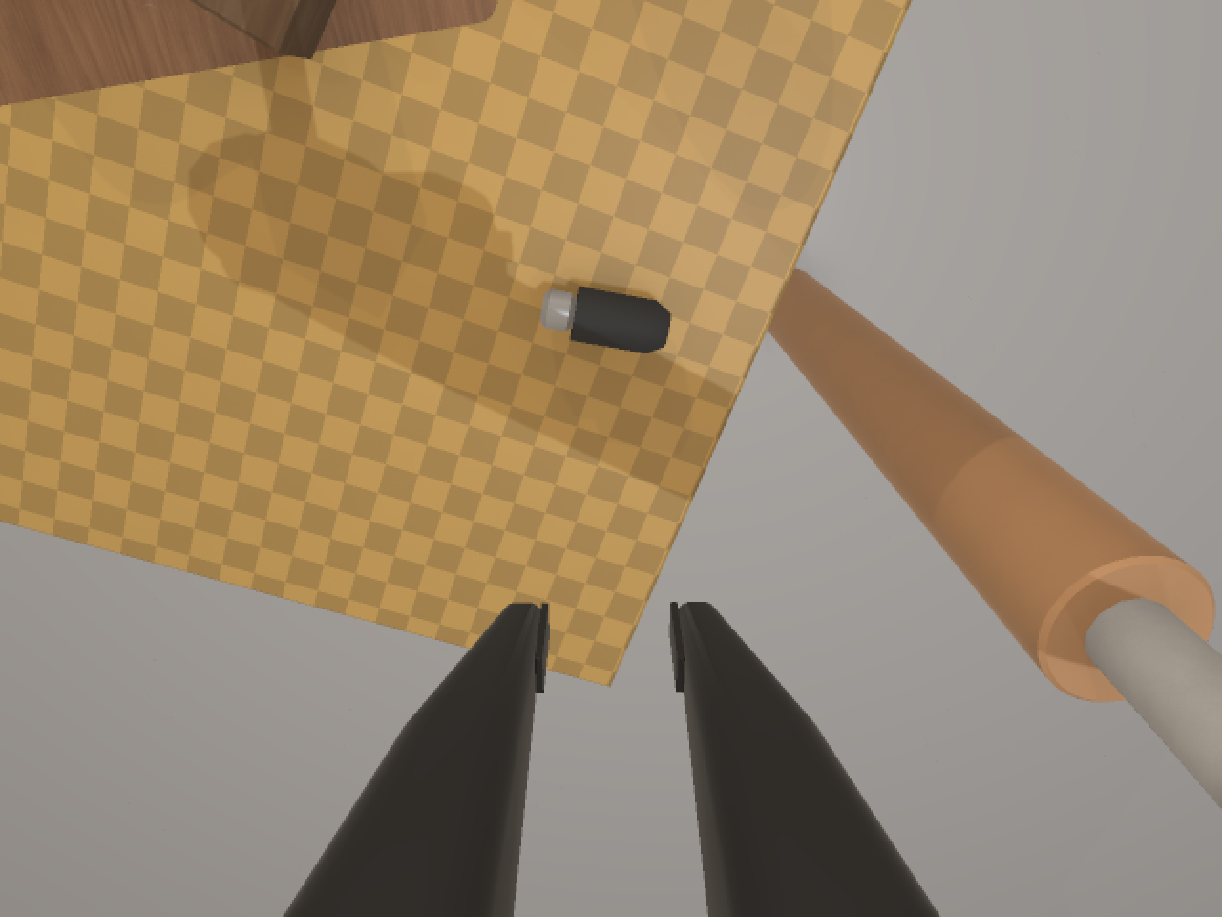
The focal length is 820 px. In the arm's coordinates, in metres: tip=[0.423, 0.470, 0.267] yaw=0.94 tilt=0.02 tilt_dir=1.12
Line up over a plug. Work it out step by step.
Plug: pixel (608, 319)
Spot straight below the gripper: (596, 341)
Offset right in the image ~ 0.004 m
Offset up in the image ~ 0.010 m
Image right, in the arm's axes = (cos(yaw), sin(yaw)) = (cos(0.94), sin(0.94)) = (0.590, 0.808)
Image up, in the arm's axes = (-sin(yaw), cos(yaw)) = (-0.808, 0.590)
Move = offset right * image right + offset up * image up = 0.004 * (0.590, 0.808) + 0.010 * (-0.808, 0.590) = (-0.006, 0.009) m
Goal = tip + move = (0.423, 0.470) + (-0.006, 0.009) = (0.417, 0.479) m
Length of the move = sqrt((-0.006)**2 + 0.009**2) = 0.011 m
Already lined up (within 0.02 m)? 0.011 < 0.02, so yes
